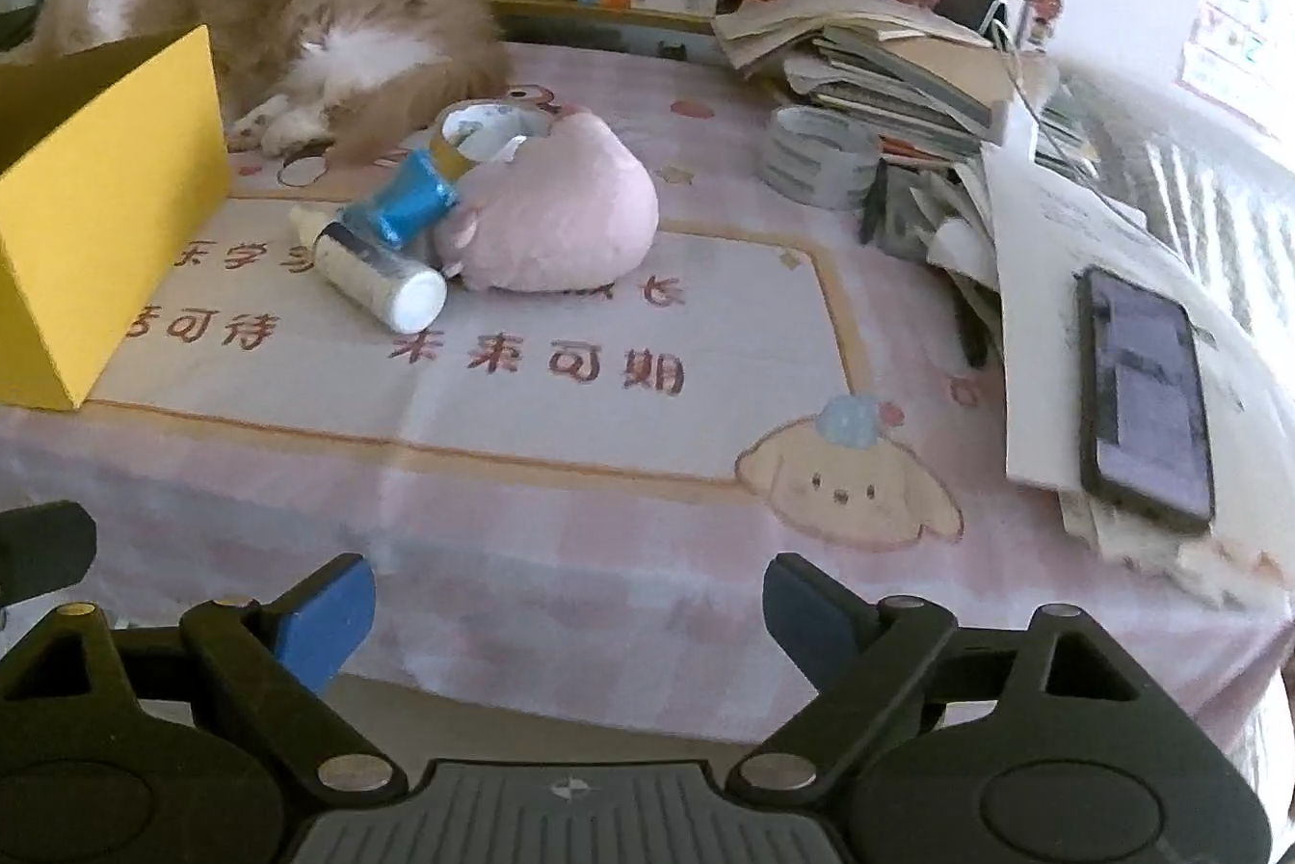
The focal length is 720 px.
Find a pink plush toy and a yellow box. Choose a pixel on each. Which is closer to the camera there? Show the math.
Pink plush toy: at (563, 214), depth ≈ 31.9 cm
Yellow box: at (1, 231), depth ≈ 21.3 cm
Depths: 21.3 < 31.9
Closer to the camera: yellow box
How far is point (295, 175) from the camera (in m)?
0.444
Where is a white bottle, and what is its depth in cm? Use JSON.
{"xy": [397, 288], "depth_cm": 30.9}
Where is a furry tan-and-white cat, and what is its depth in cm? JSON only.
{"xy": [343, 49], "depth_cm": 48.9}
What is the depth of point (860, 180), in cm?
44.4
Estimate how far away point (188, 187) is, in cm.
36.9
